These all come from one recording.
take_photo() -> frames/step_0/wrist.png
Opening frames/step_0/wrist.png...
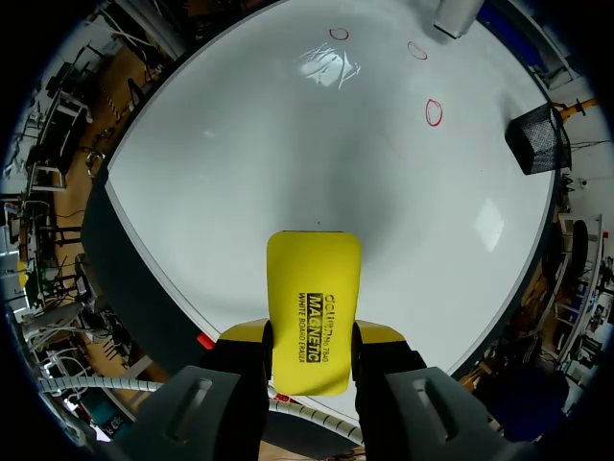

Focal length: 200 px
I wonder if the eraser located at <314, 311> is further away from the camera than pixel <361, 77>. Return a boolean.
False

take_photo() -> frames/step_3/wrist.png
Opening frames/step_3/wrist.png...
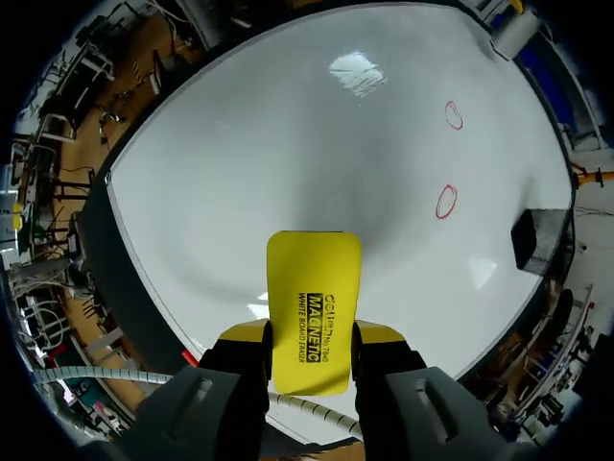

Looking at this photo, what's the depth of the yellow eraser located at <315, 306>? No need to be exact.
The yellow eraser located at <315, 306> lies at roughly 4 inches from the camera.

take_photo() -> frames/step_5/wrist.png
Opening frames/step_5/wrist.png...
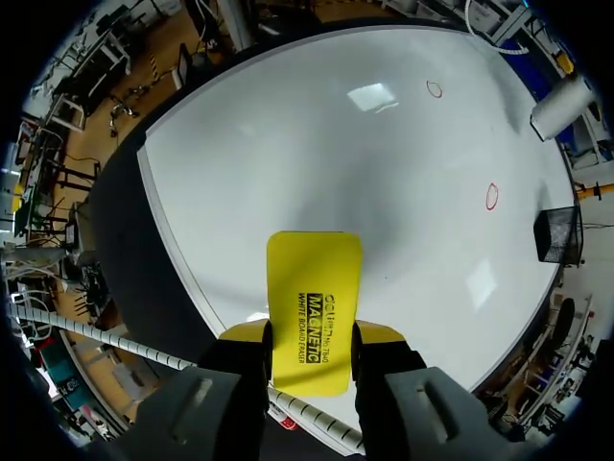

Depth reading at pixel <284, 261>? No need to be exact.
Looking through the camera, pixel <284, 261> is about 4 inches away.

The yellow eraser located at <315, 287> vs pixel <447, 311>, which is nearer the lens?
Depth-wise, of the yellow eraser located at <315, 287> and pixel <447, 311>, the nearer is the yellow eraser located at <315, 287>.

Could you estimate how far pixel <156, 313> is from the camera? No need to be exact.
Pixel <156, 313> lies at roughly 7 inches from the camera.

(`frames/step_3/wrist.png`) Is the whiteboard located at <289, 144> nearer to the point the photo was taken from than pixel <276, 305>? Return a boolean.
False

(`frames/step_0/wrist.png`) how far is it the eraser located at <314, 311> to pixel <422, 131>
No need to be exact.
The estimated distance from pixel <422, 131> to the eraser located at <314, 311> is 8 inches.

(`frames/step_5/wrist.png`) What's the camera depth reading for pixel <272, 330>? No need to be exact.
Relative to the camera, pixel <272, 330> sits at a depth of 4 inches.

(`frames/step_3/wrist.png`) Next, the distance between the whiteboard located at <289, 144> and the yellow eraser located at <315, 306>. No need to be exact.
The whiteboard located at <289, 144> and the yellow eraser located at <315, 306> sit about 6 inches from each other.

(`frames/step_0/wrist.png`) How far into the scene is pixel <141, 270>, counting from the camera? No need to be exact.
Pixel <141, 270> lies at roughly 7 inches from the camera.

